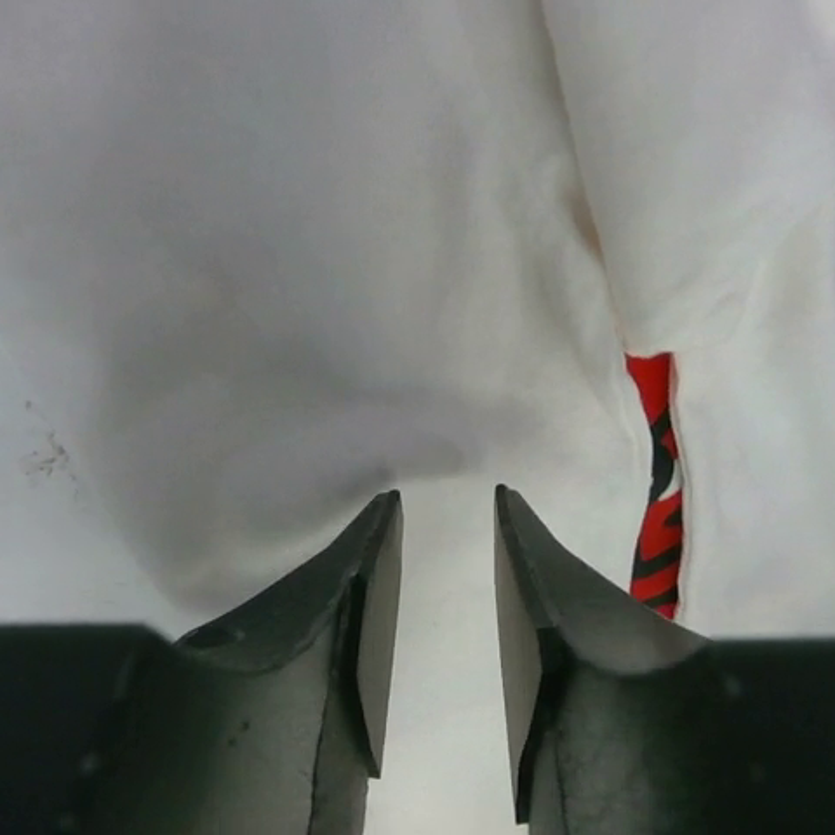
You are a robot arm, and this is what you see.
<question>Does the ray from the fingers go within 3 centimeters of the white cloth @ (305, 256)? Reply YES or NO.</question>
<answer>NO</answer>
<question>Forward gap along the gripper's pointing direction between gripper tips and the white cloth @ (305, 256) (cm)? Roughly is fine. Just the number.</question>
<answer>2</answer>
